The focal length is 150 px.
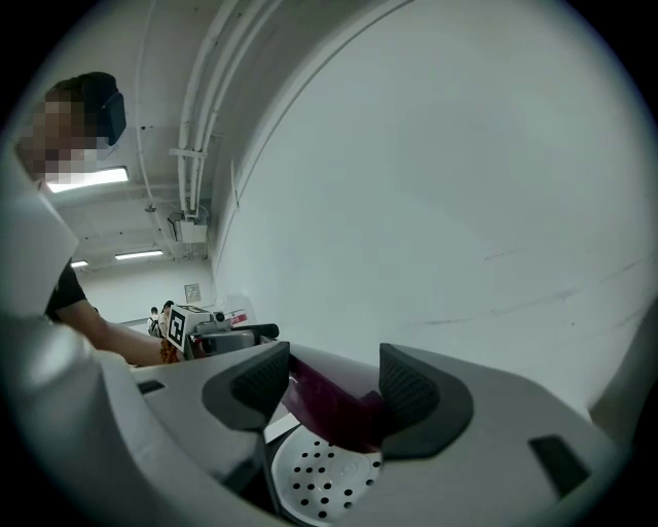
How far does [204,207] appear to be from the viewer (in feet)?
7.614

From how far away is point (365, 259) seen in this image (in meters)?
0.415

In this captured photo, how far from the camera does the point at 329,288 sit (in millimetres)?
528

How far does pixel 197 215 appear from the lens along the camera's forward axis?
1958 mm

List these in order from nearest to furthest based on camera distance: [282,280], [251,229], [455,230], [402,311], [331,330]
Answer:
[455,230] < [402,311] < [331,330] < [282,280] < [251,229]

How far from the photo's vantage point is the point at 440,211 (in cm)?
27.0

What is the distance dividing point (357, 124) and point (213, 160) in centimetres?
279.5

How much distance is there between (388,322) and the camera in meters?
0.382

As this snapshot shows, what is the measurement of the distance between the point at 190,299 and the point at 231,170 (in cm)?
417.8

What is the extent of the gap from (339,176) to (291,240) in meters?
0.345

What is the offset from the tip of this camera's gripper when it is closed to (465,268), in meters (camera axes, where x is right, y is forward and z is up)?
(0.264, 0.142, 0.051)

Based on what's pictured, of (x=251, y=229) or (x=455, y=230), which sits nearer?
(x=455, y=230)

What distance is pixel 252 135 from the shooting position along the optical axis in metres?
0.980

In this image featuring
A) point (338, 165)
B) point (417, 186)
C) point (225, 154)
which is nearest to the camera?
point (417, 186)

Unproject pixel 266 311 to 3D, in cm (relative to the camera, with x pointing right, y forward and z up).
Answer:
(-44.0, 96.7, -29.6)

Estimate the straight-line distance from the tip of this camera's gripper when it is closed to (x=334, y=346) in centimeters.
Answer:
49.5

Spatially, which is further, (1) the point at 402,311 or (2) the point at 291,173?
(2) the point at 291,173

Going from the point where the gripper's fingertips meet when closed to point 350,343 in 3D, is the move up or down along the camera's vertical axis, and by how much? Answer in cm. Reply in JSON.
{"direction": "down", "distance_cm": 20.0}

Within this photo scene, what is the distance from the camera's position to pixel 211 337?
18.1 cm

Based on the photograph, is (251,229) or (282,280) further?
(251,229)

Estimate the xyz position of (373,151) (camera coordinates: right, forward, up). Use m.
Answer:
(0.109, 0.353, 0.308)

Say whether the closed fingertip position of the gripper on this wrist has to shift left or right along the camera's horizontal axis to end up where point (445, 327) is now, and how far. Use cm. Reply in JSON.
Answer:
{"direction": "right", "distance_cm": 25.1}

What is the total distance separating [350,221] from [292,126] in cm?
63.2

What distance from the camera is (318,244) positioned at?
54.6 cm

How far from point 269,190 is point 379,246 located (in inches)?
28.40

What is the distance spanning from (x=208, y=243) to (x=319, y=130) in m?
4.316

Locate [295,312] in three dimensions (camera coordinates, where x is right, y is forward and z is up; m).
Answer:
(-0.176, 0.705, -0.215)
